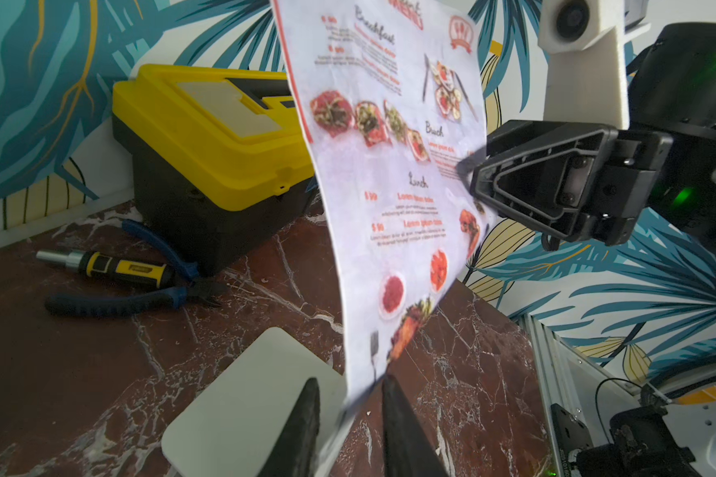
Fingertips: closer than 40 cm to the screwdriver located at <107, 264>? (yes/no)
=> Yes.
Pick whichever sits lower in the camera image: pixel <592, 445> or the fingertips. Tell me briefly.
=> In the camera image, pixel <592, 445> appears lower than the fingertips.
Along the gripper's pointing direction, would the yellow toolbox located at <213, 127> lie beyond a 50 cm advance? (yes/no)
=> No.
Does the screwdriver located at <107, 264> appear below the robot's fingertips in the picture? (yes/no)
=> No.
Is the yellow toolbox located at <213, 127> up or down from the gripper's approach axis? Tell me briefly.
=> It's up.
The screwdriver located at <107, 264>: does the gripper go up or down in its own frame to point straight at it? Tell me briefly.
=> It's down in the gripper's frame.
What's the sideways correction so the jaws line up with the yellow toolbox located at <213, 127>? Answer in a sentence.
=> Taken left-right from the claw, the yellow toolbox located at <213, 127> is located 12.8 cm to the left.
